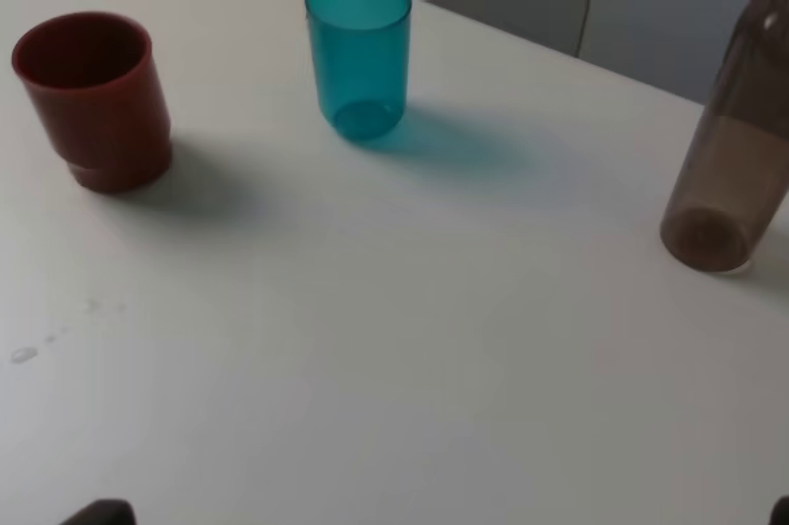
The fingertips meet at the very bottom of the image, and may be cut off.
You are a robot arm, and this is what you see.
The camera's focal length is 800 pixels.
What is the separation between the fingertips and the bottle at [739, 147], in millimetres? 376 millimetres
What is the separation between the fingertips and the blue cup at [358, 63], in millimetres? 448 millimetres
